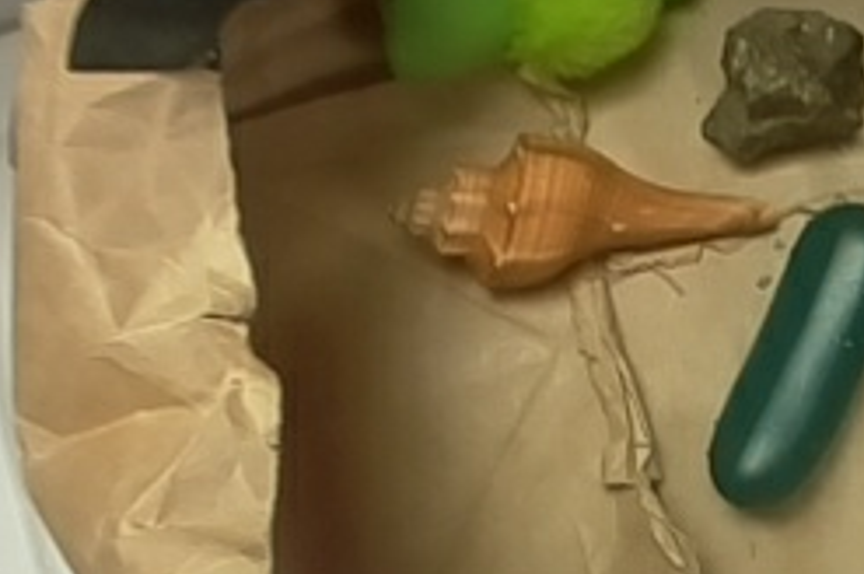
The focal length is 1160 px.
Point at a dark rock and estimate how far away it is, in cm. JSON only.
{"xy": [795, 78], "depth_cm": 25.3}
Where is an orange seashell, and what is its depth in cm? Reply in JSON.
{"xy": [547, 208], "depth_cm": 25.2}
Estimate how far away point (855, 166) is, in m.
0.28
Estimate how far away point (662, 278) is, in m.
0.28
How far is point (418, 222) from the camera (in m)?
0.26
